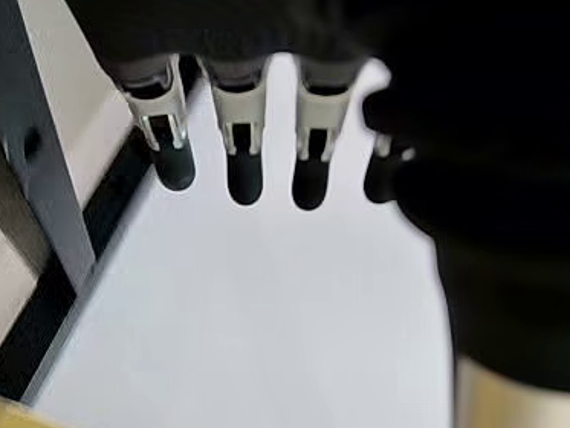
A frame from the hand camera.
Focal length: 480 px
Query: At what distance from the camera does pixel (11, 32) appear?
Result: About 93 mm.
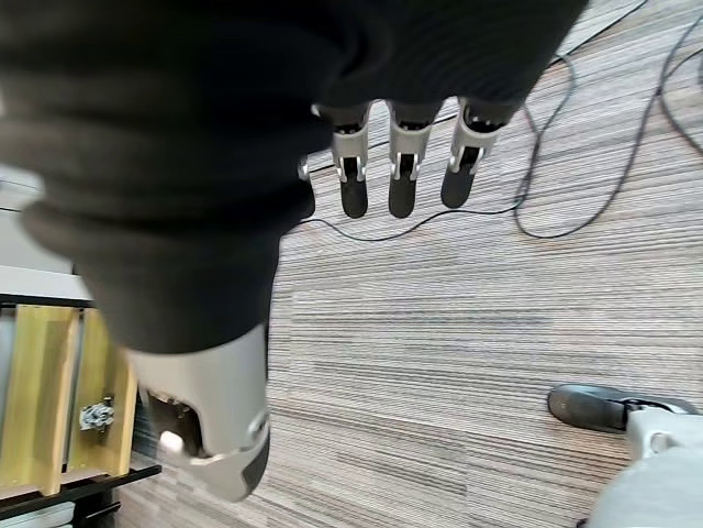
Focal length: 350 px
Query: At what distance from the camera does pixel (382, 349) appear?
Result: About 738 mm.
